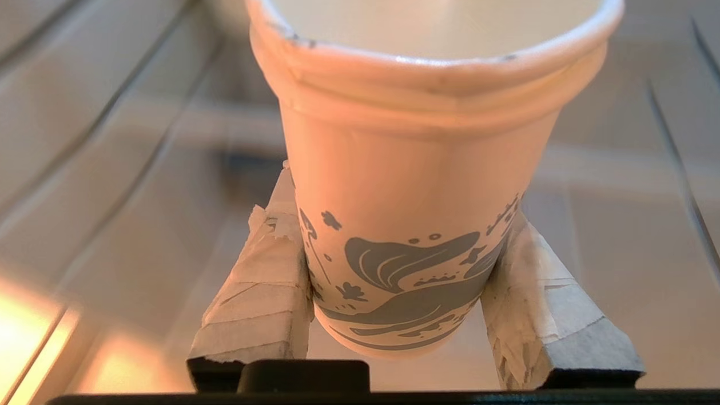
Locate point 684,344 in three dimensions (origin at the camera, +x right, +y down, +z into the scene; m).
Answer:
(0.162, 0.070, 0.184)

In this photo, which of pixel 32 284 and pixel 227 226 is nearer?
pixel 32 284

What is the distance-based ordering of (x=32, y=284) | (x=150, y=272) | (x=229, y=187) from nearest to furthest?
1. (x=32, y=284)
2. (x=150, y=272)
3. (x=229, y=187)

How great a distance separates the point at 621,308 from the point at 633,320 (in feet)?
0.042

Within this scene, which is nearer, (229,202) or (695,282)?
(695,282)

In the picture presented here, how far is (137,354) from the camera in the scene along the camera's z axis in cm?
30.7

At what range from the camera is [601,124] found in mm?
277

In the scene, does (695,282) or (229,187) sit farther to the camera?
(229,187)

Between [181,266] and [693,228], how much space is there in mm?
308

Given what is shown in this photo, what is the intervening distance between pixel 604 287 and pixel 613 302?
14 millimetres

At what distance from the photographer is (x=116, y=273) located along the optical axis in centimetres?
21.3

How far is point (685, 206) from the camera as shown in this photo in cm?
18.9

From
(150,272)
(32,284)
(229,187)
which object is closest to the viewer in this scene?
(32,284)

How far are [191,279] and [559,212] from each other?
0.301 m

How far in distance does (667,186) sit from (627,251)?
0.164ft

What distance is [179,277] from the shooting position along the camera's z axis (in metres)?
0.268

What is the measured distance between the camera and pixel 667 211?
0.202 m

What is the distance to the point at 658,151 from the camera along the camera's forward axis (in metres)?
0.213

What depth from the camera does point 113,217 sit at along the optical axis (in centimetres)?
20.4

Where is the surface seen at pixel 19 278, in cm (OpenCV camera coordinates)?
(-14.7, 3.3, 15.9)

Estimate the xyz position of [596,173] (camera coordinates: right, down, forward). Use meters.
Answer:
(0.178, -0.022, 0.279)

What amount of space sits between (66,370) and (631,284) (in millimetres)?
413

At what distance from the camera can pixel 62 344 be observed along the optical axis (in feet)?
0.950
